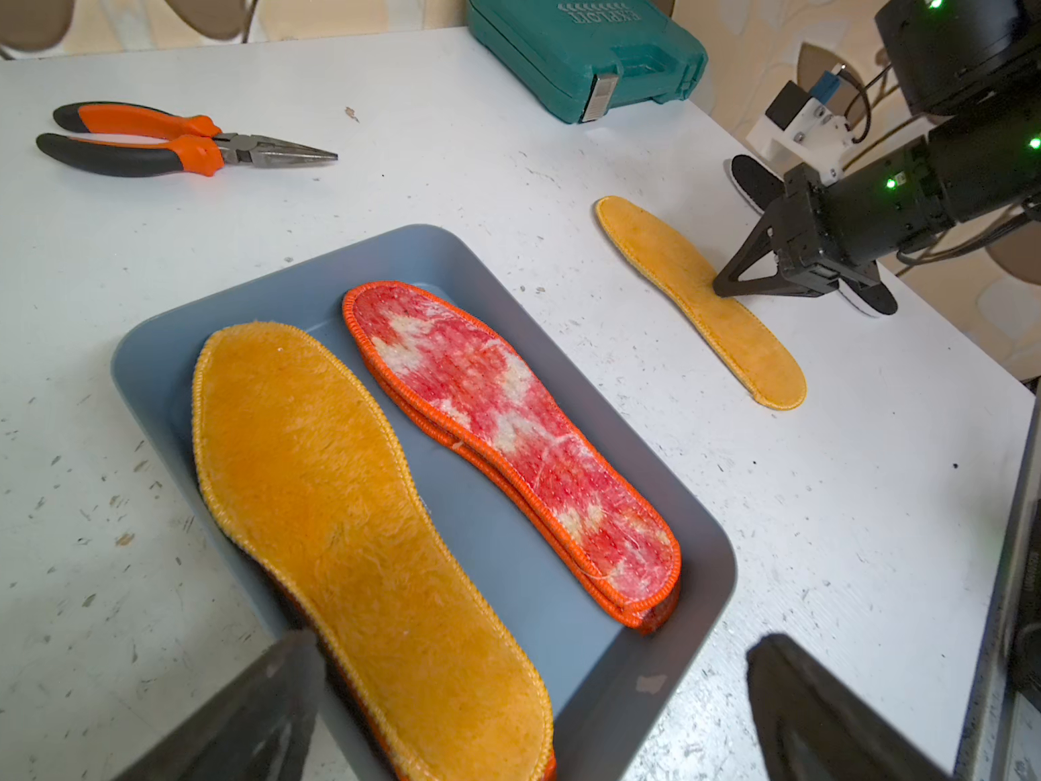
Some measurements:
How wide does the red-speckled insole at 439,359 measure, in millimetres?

55 mm or so.

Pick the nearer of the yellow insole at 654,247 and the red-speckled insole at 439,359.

The closer one is the red-speckled insole.

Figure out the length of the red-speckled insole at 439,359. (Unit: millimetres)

Approximately 241 mm.

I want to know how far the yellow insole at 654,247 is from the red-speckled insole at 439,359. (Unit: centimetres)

Approximately 24 cm.

